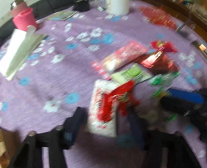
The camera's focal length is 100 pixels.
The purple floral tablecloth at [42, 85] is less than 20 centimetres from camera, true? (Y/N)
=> Y
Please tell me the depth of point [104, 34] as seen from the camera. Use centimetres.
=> 19.3 centimetres or so.
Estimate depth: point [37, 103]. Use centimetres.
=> About 12.8 centimetres.
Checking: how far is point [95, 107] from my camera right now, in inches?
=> That's 4.6 inches.
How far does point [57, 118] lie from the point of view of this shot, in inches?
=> About 4.7 inches from the camera.
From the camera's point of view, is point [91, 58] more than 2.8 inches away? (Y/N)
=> Y
